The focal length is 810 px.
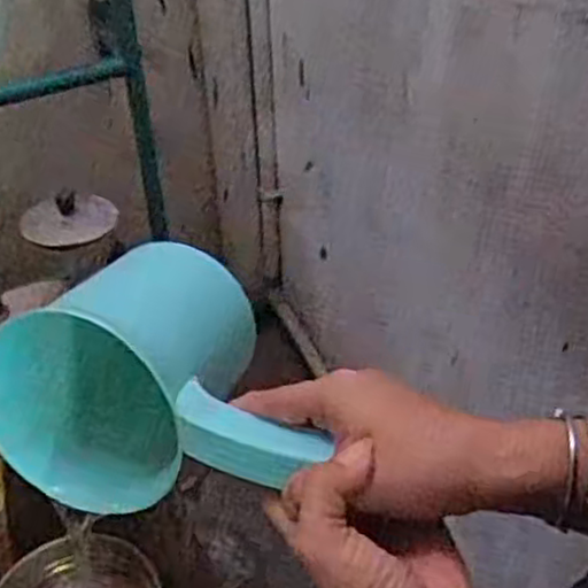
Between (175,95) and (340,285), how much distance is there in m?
0.478

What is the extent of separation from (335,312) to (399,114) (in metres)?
0.480

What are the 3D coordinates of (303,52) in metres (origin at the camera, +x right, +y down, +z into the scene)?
(0.017, -0.423, 1.419)

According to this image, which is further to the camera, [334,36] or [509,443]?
[334,36]

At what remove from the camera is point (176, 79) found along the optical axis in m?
1.487

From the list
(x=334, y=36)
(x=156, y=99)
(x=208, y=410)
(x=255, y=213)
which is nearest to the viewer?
(x=208, y=410)

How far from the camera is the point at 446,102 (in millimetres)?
901

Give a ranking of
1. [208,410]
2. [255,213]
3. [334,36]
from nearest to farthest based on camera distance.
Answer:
1. [208,410]
2. [334,36]
3. [255,213]

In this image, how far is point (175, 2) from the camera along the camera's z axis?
54.02 inches

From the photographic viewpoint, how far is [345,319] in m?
1.382

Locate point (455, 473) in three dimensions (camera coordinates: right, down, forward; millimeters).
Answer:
(70, 78, 356)

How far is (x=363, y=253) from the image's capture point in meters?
1.260

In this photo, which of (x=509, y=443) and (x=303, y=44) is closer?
(x=509, y=443)

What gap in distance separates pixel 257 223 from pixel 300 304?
7.52 inches

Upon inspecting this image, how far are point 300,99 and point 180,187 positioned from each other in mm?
313

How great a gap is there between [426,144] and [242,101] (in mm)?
622

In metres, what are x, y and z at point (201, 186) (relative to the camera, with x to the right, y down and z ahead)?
(-0.186, -0.216, 1.627)

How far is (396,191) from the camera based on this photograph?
1.092 m

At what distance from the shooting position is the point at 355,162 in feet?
4.086

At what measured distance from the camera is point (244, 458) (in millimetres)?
405

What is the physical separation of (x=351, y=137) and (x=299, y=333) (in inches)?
21.67

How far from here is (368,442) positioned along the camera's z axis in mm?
359
